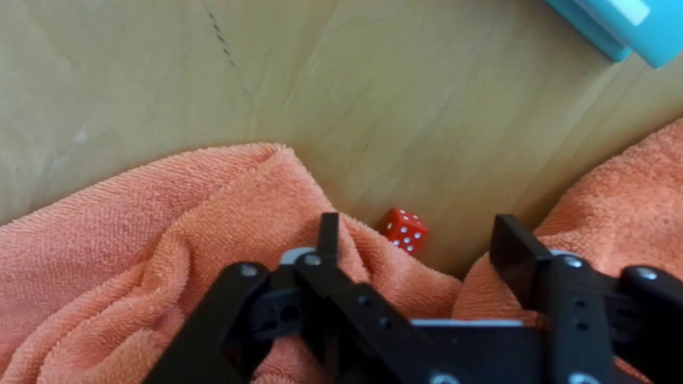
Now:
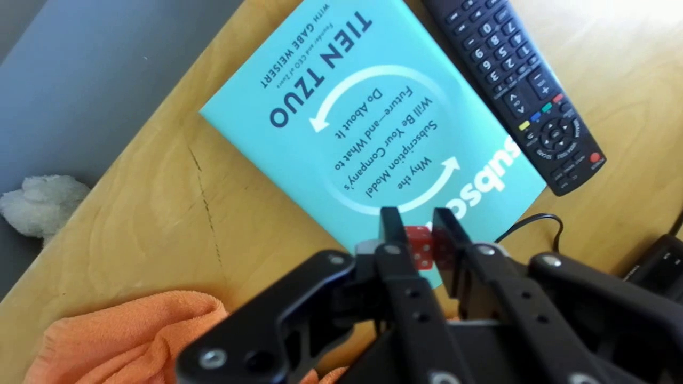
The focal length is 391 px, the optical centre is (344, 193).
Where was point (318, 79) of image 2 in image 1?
out of view
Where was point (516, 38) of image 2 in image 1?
out of view
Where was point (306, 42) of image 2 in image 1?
out of view
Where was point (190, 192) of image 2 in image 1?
out of view
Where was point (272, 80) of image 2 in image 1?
out of view
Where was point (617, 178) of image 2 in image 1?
out of view
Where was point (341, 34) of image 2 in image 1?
out of view
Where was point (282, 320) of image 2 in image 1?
on the gripper
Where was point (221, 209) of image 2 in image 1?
out of view
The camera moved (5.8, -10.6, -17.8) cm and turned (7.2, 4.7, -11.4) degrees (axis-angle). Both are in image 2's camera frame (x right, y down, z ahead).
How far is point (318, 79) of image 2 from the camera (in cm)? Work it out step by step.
Match in image 1: out of view, so can't triangulate
Estimated depth ≈ 28.3 cm
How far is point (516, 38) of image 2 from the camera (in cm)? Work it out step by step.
Match in image 1: out of view, so can't triangulate
Estimated depth ≈ 29.0 cm
